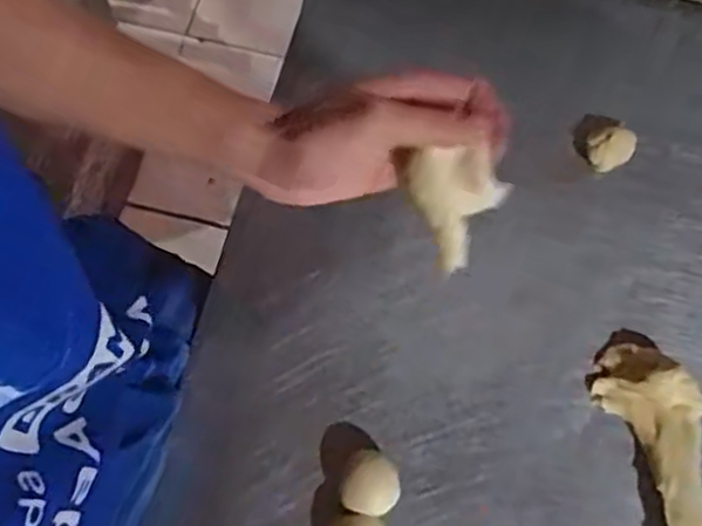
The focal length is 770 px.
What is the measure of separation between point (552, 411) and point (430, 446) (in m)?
0.094

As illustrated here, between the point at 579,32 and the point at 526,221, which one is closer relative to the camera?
the point at 526,221

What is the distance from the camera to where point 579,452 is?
566mm

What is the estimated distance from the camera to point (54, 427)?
35.3 cm

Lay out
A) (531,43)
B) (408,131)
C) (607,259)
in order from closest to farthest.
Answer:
(408,131) < (607,259) < (531,43)

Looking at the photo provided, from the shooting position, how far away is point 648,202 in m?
0.621

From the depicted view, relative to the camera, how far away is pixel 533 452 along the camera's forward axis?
1.847 ft

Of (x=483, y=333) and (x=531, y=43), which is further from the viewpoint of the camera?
(x=531, y=43)

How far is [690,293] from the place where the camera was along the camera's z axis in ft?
1.967

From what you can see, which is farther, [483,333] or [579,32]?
[579,32]

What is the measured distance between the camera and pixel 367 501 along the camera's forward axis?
0.526 meters

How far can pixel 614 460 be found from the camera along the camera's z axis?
56.6 centimetres

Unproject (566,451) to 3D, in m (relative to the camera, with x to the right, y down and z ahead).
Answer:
(0.155, 0.135, 0.565)

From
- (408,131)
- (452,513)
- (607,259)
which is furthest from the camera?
(607,259)

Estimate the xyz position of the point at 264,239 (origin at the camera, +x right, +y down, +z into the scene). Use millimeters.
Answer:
(-63, -17, 562)

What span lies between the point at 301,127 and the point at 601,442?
0.338 metres

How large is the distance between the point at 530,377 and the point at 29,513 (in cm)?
37.6

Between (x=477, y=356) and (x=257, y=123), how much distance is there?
273 millimetres

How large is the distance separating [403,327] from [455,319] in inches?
1.58

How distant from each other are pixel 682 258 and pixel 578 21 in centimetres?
22.9

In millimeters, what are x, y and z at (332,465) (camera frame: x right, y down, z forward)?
(-13, 141, 544)

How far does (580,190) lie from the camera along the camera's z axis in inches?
24.36

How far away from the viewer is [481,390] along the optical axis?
575 mm
